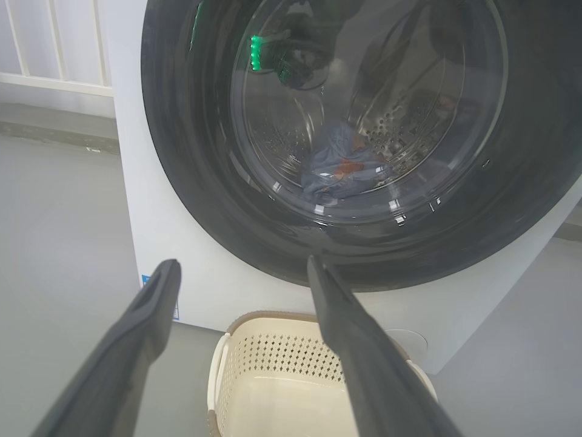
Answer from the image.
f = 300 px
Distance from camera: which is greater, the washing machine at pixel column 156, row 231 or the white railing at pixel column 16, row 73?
the white railing
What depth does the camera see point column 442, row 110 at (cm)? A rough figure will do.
36cm
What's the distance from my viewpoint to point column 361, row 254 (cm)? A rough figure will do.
42cm
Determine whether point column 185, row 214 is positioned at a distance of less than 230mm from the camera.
no
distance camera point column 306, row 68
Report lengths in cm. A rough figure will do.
34cm
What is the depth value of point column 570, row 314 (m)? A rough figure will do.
0.89m
